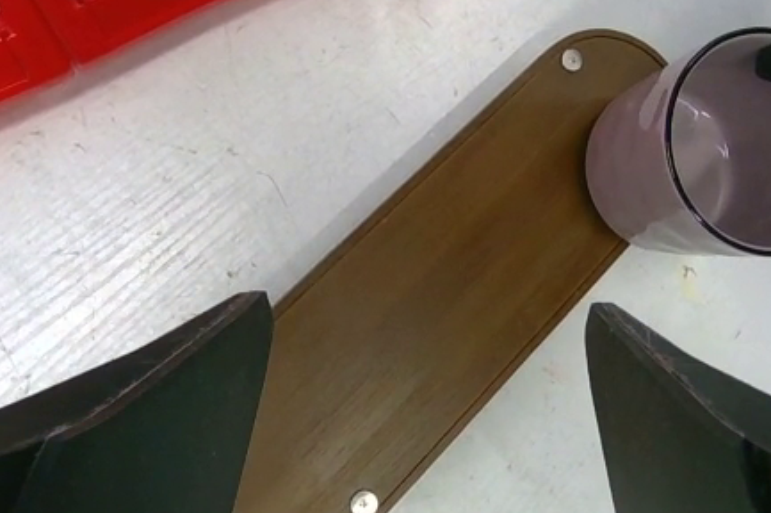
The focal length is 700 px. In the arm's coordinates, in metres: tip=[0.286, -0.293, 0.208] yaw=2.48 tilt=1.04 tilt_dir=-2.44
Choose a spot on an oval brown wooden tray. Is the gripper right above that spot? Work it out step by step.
Oval brown wooden tray: pixel (422, 314)
Spot straight below the gripper: (318, 315)
Offset right in the image ≈ 0.047 m
Offset up in the image ≈ 0.001 m
Image right, in the arm's axes = (cos(yaw), sin(yaw)) = (cos(2.48), sin(2.48)) = (-0.789, 0.614)
Image up, in the arm's axes = (-sin(yaw), cos(yaw)) = (-0.614, -0.789)
Move = offset right × image right + offset up × image up = 0.047 × (-0.789, 0.614) + 0.001 × (-0.614, -0.789) = (-0.038, 0.028) m
Target = tip + move = (0.286, -0.293) + (-0.038, 0.028) = (0.248, -0.265) m
Length of the move = √((-0.038)² + 0.028²) = 0.047 m
Lined up (within 0.02 m)? 0.047 ≥ 0.02, so no
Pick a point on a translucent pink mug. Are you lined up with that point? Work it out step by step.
Translucent pink mug: pixel (711, 159)
Spot straight below the gripper: (318, 315)
Offset right in the image ≈ 0.183 m
Offset up in the image ≈ 0.077 m
Image right, in the arm's axes = (cos(yaw), sin(yaw)) = (cos(2.48), sin(2.48)) = (-0.789, 0.614)
Image up, in the arm's axes = (-sin(yaw), cos(yaw)) = (-0.614, -0.789)
Move = offset right × image right + offset up × image up = 0.183 × (-0.789, 0.614) + 0.077 × (-0.614, -0.789) = (-0.192, 0.052) m
Target = tip + move = (0.286, -0.293) + (-0.192, 0.052) = (0.094, -0.241) m
Length of the move = √((-0.192)² + 0.052²) = 0.199 m
Lined up (within 0.02 m)? 0.199 ≥ 0.02, so no
